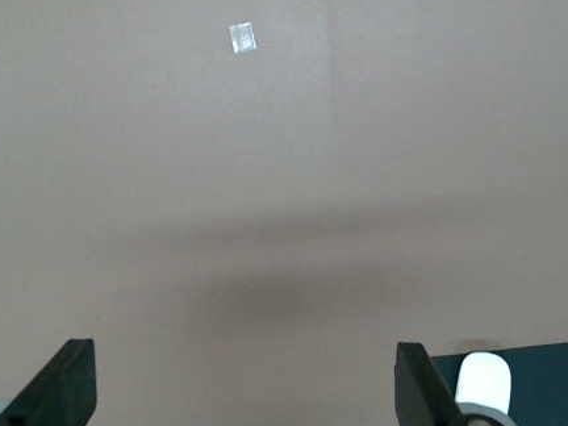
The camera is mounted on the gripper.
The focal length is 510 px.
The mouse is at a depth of 55.8 cm.
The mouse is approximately 5.7 cm in width.
